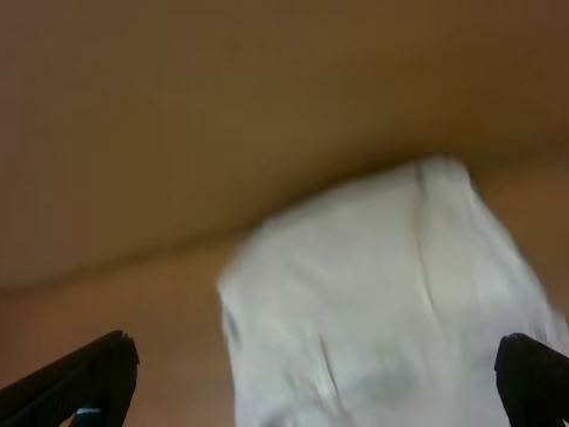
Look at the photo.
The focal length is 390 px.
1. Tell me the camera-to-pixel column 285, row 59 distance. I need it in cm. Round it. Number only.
25
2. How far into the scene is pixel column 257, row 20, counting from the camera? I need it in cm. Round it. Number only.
23
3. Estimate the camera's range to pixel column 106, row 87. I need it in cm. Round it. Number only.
25
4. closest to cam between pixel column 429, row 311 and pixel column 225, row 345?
pixel column 429, row 311
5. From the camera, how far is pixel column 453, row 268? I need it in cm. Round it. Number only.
32
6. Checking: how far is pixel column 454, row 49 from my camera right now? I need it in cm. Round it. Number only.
27
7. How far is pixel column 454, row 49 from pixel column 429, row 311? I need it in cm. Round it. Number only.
20
